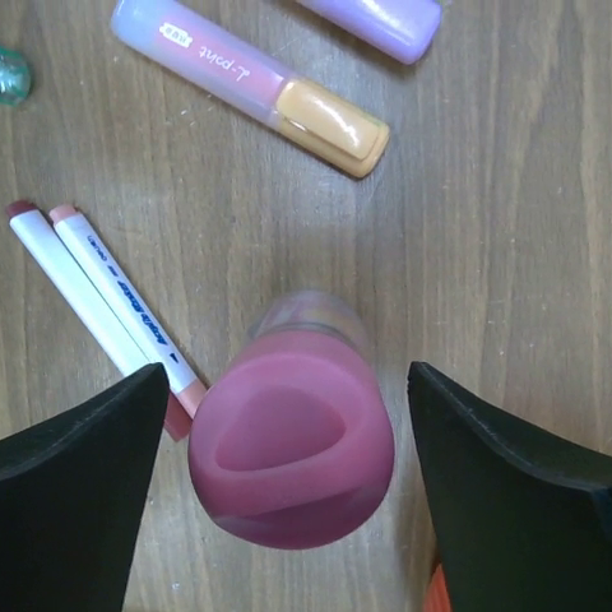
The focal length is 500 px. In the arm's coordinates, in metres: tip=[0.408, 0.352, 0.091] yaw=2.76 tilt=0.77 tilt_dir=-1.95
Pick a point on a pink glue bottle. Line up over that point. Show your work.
Pink glue bottle: at (291, 440)
Where the gripper would land: (285, 374)
Offset right in the image ~ 0.004 m
Offset up in the image ~ 0.001 m
Image right, in the arm's axes = (cos(yaw), sin(yaw)) = (cos(2.76), sin(2.76)) = (-0.928, 0.372)
Image up, in the arm's axes = (-sin(yaw), cos(yaw)) = (-0.372, -0.928)
Move = offset right * image right + offset up * image up = 0.004 * (-0.928, 0.372) + 0.001 * (-0.372, -0.928) = (-0.004, 0.001) m
New position = tip + move = (0.408, 0.352) + (-0.004, 0.001) = (0.404, 0.353) m
Distance to move = sqrt((-0.004)**2 + 0.001**2) = 0.004 m
Lined up before the move (within 0.02 m)? 0.004 < 0.02, so yes
